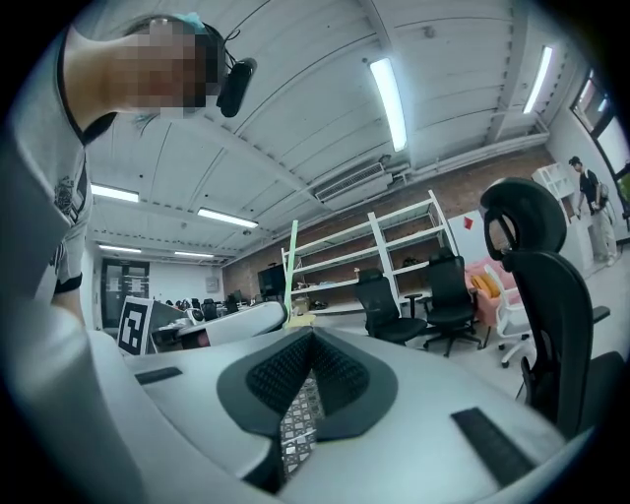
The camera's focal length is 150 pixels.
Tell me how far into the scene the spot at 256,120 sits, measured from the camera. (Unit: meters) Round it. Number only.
1.17

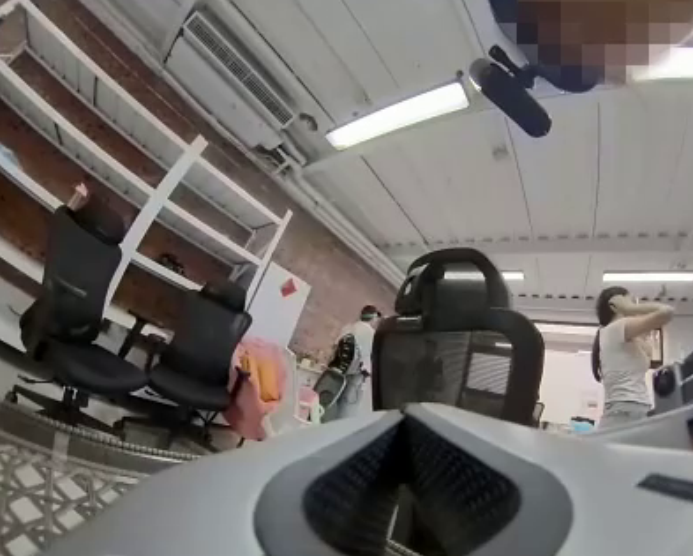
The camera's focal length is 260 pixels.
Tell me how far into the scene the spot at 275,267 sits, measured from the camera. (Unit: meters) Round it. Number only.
2.17

